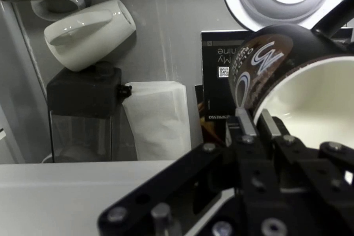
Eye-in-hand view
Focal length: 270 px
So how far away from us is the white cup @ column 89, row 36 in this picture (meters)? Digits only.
0.342
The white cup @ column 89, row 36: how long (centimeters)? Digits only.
11.2
